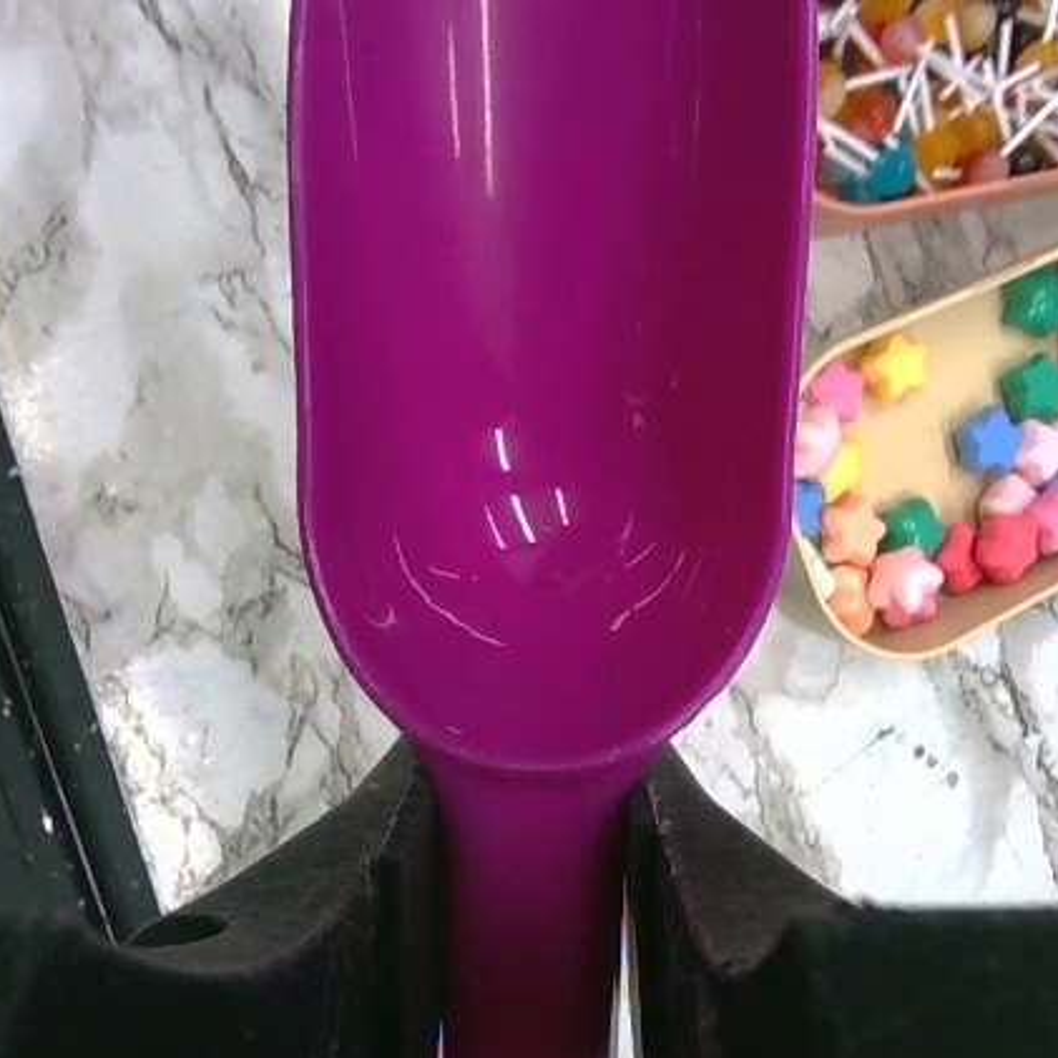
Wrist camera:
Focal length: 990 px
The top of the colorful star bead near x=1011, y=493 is 22mm above the table.
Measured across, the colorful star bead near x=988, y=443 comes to 22mm.
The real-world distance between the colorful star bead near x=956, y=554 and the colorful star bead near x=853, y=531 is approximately 40mm.
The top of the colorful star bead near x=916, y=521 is 20mm above the table.
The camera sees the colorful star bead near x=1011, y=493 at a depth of 336mm.
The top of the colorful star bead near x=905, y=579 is 31mm above the table.
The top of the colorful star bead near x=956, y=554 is 22mm above the table.
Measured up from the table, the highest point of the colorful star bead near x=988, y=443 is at 21mm.
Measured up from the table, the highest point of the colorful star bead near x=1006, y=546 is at 33mm.
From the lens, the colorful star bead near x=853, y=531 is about 324mm away.
